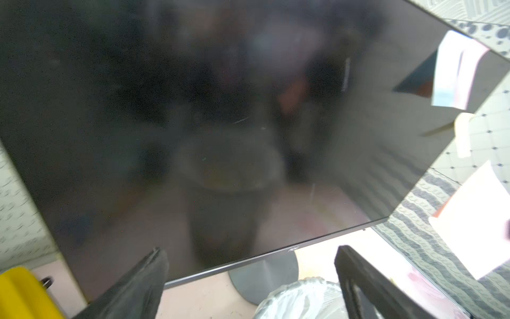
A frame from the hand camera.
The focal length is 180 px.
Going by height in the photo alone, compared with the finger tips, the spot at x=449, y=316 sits lower.
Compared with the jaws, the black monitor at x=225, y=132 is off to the left.
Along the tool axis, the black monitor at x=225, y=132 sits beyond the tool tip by 9.0 cm.
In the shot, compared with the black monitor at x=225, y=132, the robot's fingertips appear lower.
